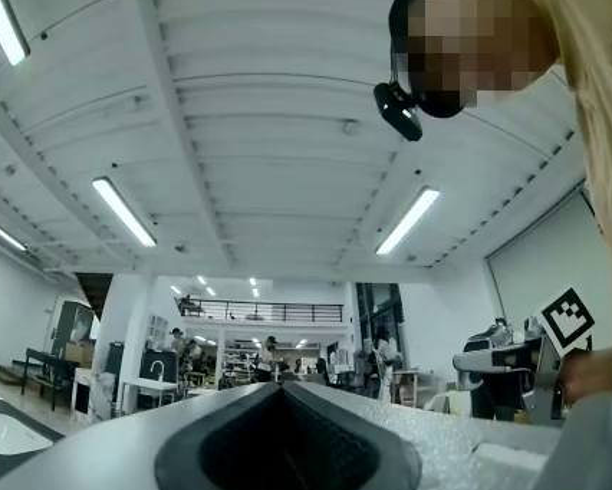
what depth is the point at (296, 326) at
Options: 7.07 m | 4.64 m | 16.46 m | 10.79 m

4.64 m

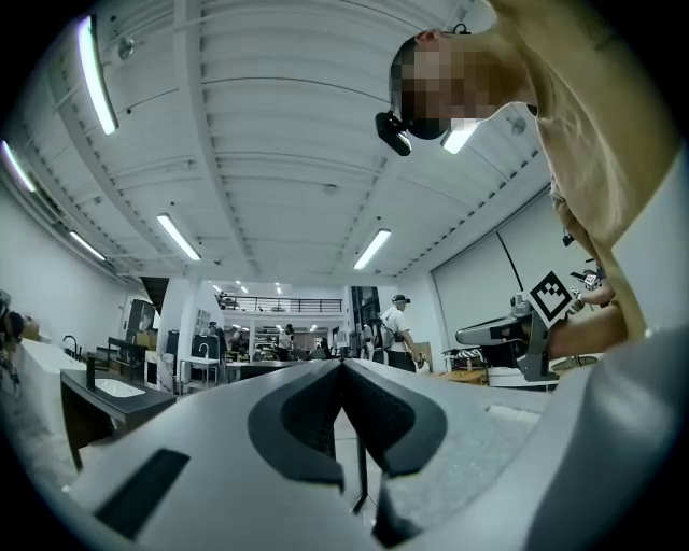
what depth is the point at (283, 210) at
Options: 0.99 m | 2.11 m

2.11 m

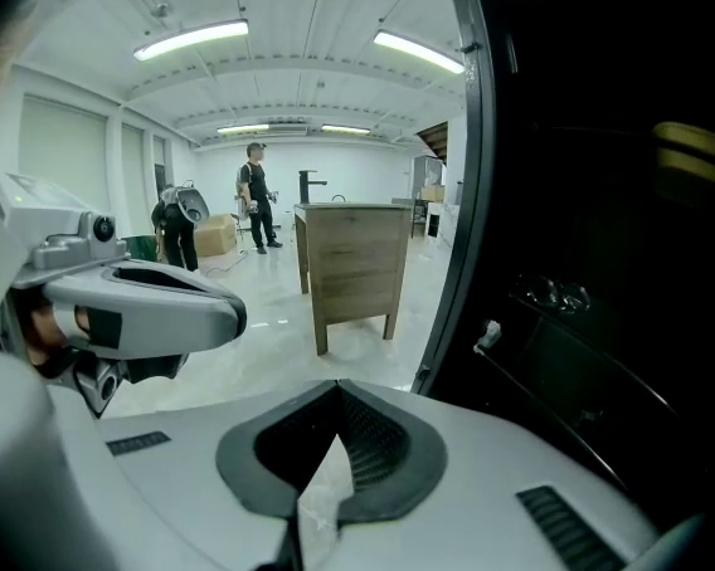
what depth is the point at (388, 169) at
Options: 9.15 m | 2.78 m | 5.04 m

5.04 m

